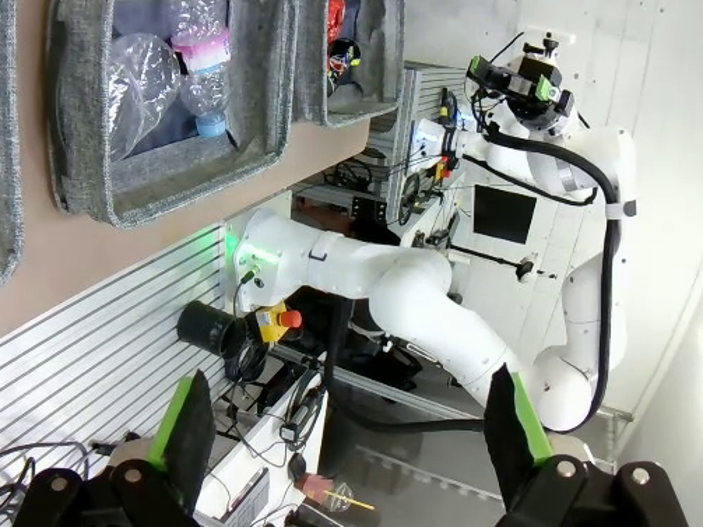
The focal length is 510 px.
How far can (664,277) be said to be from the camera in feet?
10.604

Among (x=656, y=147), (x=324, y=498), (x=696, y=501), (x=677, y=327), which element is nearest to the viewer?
(x=324, y=498)

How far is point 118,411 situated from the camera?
0.763m

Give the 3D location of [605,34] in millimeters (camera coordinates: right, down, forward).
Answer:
(1729, -1517, 2862)

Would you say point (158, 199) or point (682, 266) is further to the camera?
point (682, 266)

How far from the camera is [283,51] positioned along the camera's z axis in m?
0.546

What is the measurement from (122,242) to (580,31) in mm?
3394

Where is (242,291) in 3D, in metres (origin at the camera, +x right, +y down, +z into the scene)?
(-0.216, 0.056, 0.990)

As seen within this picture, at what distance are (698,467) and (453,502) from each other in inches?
62.46

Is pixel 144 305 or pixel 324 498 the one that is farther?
pixel 324 498

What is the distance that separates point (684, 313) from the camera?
3185 millimetres

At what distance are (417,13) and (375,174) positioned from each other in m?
1.915

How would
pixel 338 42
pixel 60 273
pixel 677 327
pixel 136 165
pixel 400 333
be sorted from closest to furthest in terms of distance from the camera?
pixel 60 273 < pixel 136 165 < pixel 338 42 < pixel 400 333 < pixel 677 327

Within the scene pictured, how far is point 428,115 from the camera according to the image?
203.3cm

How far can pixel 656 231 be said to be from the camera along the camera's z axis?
3.160 metres

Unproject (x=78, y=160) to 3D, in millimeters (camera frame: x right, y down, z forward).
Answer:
(-218, -83, 360)

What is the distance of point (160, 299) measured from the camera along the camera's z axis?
2.645 ft

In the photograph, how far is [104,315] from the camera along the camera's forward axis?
0.688m

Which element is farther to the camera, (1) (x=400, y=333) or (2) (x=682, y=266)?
(2) (x=682, y=266)

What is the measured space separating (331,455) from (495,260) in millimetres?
1818

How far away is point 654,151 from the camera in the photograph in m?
2.990

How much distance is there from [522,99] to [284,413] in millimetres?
891

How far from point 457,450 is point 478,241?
1535 mm
